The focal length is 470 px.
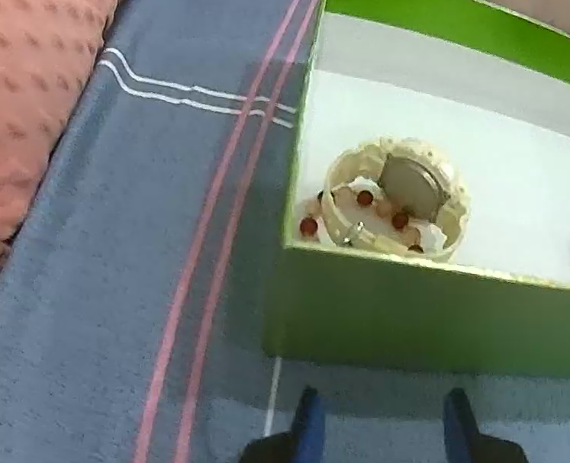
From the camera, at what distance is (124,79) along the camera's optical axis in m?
0.261

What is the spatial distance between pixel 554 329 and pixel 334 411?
0.086 meters

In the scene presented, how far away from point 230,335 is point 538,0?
0.409m

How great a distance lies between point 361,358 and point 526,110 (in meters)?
0.232

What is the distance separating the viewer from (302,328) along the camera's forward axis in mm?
152

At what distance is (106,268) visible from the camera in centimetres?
19.0

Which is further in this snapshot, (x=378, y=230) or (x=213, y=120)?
(x=213, y=120)

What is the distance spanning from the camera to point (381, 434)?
0.523 ft

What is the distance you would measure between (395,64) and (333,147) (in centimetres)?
8.4

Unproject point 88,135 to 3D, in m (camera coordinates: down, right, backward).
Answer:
(-0.051, -0.103, -0.227)

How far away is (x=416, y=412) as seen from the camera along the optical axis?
166 millimetres

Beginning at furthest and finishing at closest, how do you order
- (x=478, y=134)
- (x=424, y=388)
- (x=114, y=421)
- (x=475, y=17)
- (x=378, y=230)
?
1. (x=478, y=134)
2. (x=475, y=17)
3. (x=378, y=230)
4. (x=424, y=388)
5. (x=114, y=421)

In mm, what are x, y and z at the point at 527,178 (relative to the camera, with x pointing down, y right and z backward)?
(-35, 146, -259)

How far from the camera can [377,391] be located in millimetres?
170

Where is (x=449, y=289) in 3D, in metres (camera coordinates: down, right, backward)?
(0.016, 0.046, -0.125)

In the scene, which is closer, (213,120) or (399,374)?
(399,374)

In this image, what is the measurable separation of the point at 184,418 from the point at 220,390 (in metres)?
0.017

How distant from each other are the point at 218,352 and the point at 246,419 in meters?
0.028

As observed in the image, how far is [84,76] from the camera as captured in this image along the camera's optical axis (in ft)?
0.762

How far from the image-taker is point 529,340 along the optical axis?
14.9 cm

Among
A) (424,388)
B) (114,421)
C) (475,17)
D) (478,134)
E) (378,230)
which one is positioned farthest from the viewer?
(478,134)

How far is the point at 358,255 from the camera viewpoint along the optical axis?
11.7 centimetres
